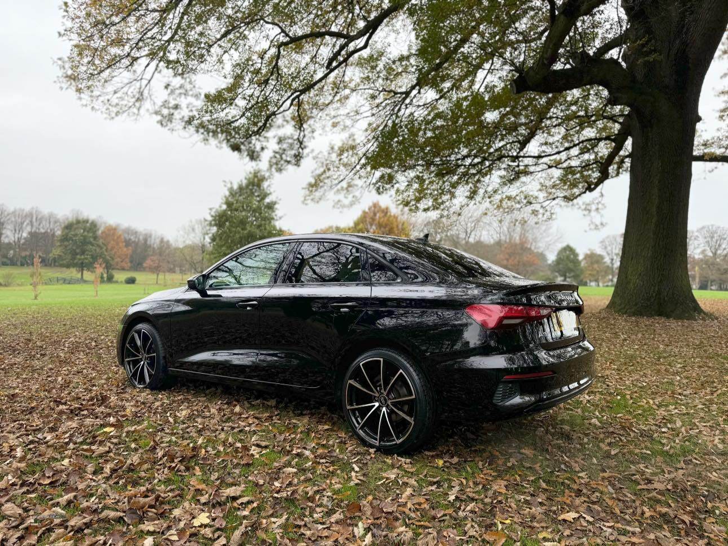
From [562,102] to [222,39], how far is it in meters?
9.31

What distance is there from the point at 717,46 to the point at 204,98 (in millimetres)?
11745

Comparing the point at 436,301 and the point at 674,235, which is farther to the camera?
the point at 674,235

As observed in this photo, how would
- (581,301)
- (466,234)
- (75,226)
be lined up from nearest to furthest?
(581,301) < (466,234) < (75,226)

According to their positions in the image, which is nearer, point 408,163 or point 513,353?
point 513,353

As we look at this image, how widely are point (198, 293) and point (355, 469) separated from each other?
2450mm

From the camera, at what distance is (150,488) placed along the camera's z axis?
9.20 feet

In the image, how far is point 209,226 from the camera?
37.6m

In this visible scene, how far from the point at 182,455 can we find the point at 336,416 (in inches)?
49.9

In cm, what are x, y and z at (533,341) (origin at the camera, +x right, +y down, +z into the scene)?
(111, 45, 304)

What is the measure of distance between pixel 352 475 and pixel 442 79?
1072 centimetres

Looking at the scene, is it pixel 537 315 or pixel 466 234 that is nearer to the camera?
pixel 537 315

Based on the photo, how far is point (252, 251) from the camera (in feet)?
14.6

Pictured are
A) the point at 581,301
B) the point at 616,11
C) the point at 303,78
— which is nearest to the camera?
the point at 581,301

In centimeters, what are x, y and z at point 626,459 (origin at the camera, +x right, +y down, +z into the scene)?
(193, 137, 340)

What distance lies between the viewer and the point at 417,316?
3156 mm

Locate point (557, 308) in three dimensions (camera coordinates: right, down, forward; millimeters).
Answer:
(1368, 250, 3279)

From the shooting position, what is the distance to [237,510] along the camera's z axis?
2.61 meters

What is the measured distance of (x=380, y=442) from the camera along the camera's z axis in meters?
3.28

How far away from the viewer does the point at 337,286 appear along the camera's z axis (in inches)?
143

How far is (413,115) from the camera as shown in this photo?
41.0ft

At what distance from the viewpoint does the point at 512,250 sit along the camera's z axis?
164 feet

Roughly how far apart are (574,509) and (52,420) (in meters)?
4.02
